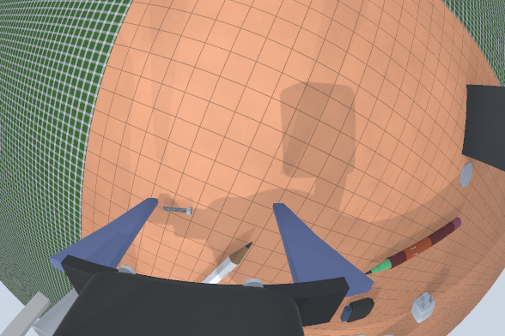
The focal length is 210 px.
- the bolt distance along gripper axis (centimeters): 0.9
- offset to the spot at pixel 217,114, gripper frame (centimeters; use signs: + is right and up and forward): (0.2, 5.0, 1.2)
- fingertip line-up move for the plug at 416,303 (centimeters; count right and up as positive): (25.1, -16.3)
